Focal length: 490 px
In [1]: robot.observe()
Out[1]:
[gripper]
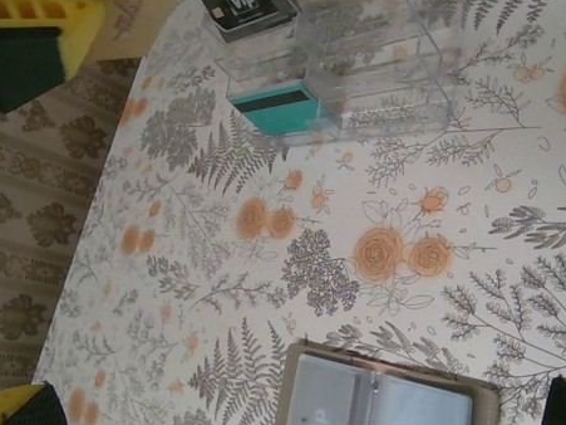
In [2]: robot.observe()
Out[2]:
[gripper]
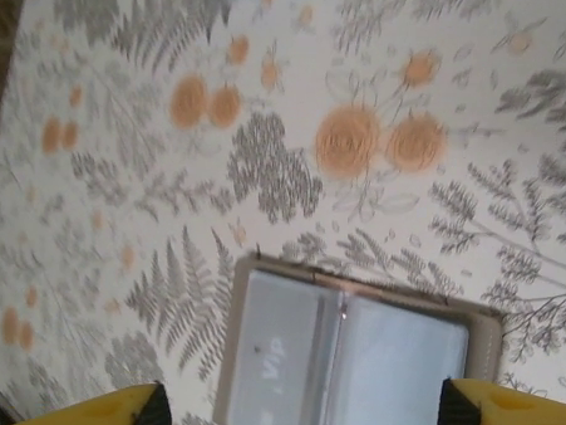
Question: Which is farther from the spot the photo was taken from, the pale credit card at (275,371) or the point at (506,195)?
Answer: The pale credit card at (275,371).

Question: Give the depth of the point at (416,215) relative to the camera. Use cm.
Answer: Roughly 23.9 centimetres.

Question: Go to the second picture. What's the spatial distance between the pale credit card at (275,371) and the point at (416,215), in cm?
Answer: Roughly 11.6 centimetres.

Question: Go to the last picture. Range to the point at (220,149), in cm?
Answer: Roughly 33.7 centimetres.

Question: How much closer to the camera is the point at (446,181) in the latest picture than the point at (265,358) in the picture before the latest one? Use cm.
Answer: 16.5 centimetres.

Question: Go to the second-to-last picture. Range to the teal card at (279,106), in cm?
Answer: Roughly 41.4 centimetres.

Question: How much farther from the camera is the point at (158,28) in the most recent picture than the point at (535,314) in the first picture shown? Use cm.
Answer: 13.4 centimetres.

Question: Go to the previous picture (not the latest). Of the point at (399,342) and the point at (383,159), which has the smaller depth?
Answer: The point at (399,342).

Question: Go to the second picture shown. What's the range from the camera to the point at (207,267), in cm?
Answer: Roughly 33.1 centimetres.

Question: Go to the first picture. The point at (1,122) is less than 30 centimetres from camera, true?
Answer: No.

